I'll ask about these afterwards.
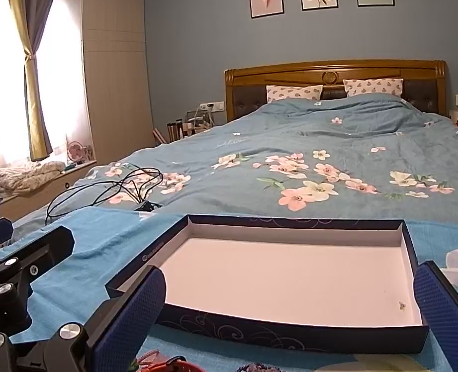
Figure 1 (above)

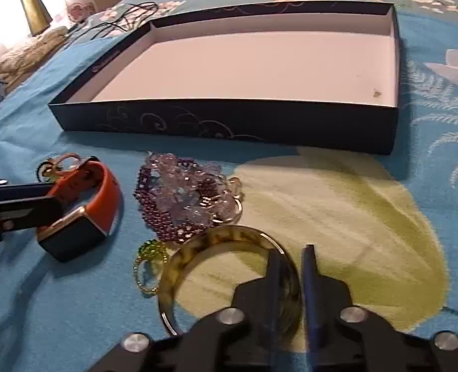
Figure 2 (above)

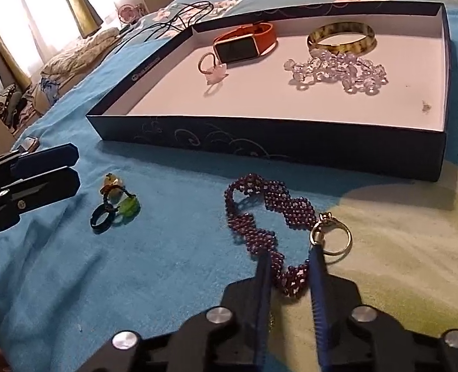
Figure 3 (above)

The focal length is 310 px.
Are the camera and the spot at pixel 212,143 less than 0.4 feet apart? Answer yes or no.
No

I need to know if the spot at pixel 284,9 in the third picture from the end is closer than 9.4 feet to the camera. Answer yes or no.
Yes

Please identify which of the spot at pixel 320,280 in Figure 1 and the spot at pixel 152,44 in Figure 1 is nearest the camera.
The spot at pixel 320,280 in Figure 1

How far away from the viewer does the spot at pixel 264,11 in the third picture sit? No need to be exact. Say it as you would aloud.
One foot

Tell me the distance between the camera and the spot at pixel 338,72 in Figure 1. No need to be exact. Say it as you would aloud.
Seven feet

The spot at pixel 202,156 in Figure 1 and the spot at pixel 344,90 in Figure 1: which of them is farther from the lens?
The spot at pixel 344,90 in Figure 1

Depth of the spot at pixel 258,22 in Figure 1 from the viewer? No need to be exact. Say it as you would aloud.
Eight feet

